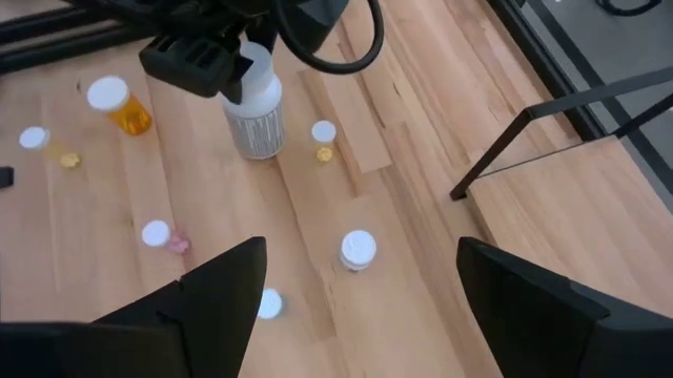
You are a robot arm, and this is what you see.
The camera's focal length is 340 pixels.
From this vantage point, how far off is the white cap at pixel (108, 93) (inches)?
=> 15.1 in
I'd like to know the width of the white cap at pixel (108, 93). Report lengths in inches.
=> 1.8 in
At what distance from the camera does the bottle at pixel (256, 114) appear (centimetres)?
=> 34.6 cm
